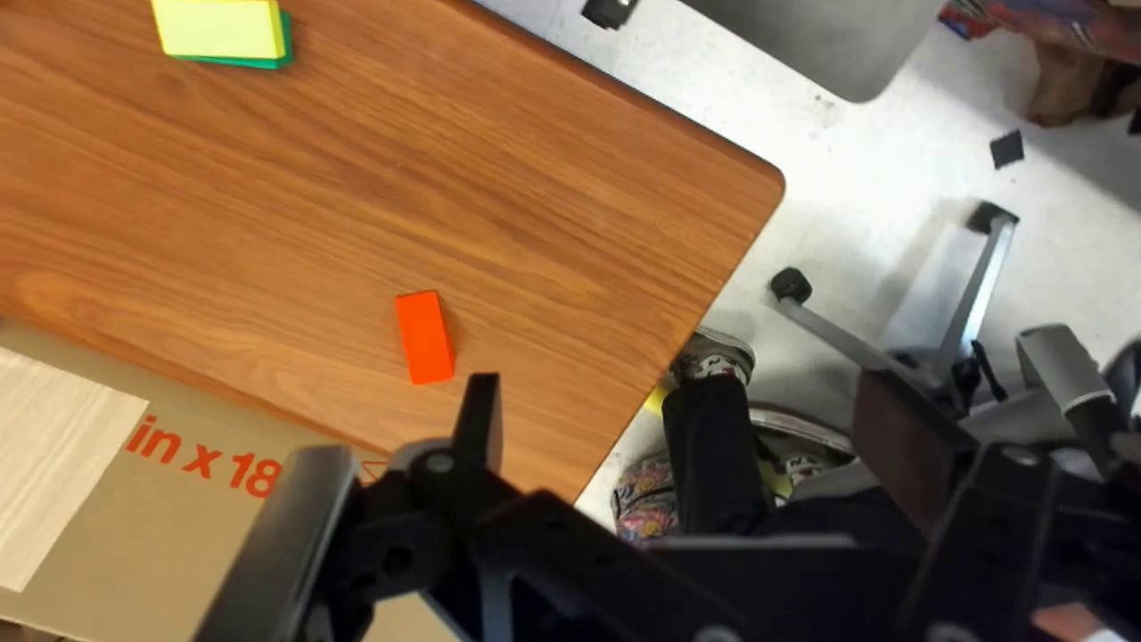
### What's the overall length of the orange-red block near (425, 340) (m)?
0.068 metres

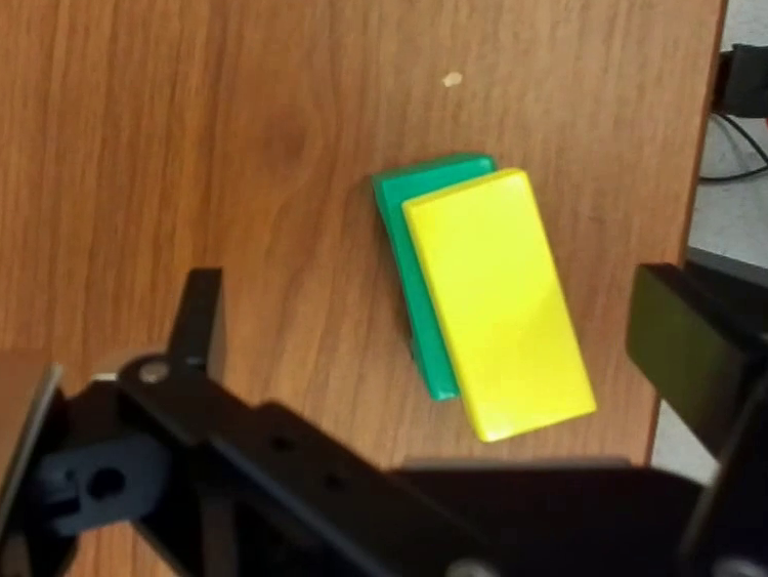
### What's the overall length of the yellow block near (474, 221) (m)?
0.059 metres

